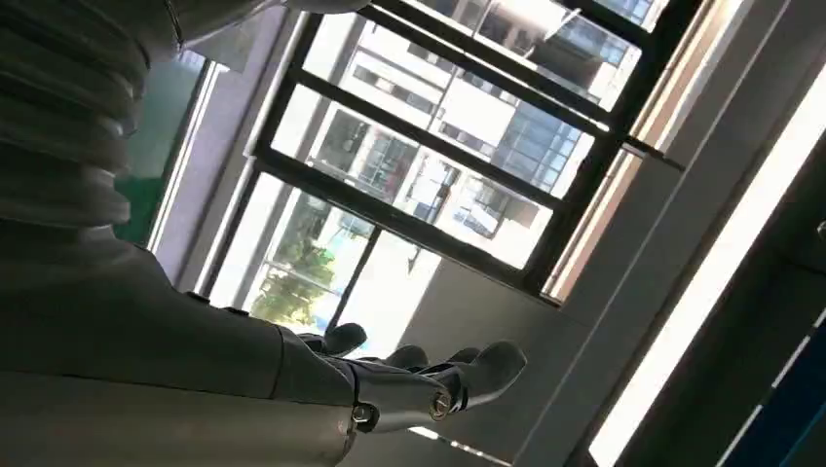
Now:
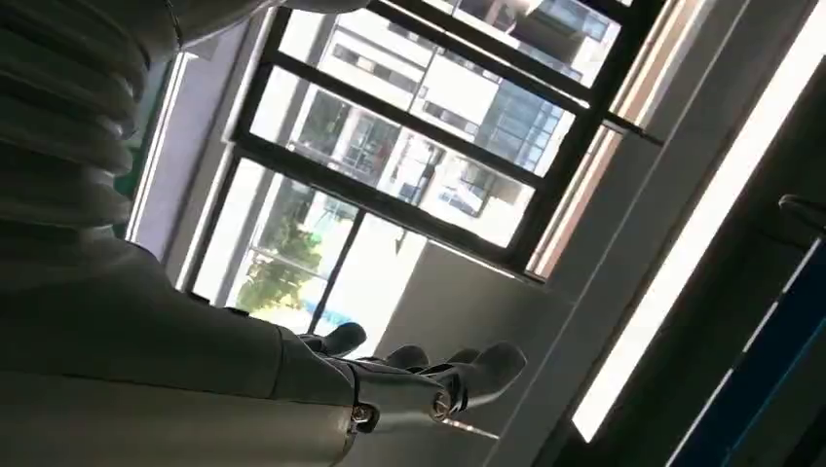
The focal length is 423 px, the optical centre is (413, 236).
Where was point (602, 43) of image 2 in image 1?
[619, 68]
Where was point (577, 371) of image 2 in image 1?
[592, 399]
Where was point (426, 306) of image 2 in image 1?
[438, 327]
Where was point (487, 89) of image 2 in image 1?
[505, 111]
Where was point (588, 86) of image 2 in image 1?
[608, 109]
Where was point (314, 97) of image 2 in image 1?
[334, 115]
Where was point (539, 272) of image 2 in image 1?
[554, 295]
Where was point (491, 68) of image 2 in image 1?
[510, 89]
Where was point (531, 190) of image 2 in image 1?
[548, 211]
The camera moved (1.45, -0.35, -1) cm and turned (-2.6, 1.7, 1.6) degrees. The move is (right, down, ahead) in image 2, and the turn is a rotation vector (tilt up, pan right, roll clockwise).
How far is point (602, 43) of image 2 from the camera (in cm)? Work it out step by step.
Same point in image 1: (619, 68)
Lens distortion: small
Corrected for the turn = (619, 68) rotated by (2.6, -1.7, -1.6) degrees = (602, 42)
Shift in y = 42 - 43 = -1 px, too small to triangulate
Depth by eye: about 242.9 cm
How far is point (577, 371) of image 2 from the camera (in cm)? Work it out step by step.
Same point in image 1: (592, 399)
Lens distortion: small
Corrected for the turn = (592, 399) rotated by (2.6, -1.7, -1.6) degrees = (579, 371)
Shift in x = 579 - 577 = 2 px, too small to triangulate
Depth by eye: about 270.4 cm
